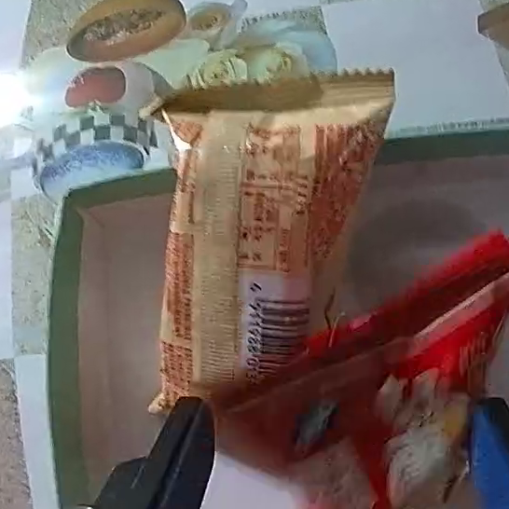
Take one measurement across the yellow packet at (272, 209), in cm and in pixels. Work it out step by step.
Real size ≈ 7.2 cm
Edge pixels: (271, 82), (274, 367)
Apparent size = √((274 − 271)² + (367 − 82)²) = 285 px
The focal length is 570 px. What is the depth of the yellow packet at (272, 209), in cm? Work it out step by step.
Depth = focal length × real size / apparent size = 570 × 7.2 / 285 = 14.4 cm
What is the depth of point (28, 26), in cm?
21.7
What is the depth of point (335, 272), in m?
0.149
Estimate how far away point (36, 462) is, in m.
0.169
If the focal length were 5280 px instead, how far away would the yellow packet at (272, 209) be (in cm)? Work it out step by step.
Depth = focal length × real size / apparent size = 5280 × 7.2 / 285 = 133.4 cm
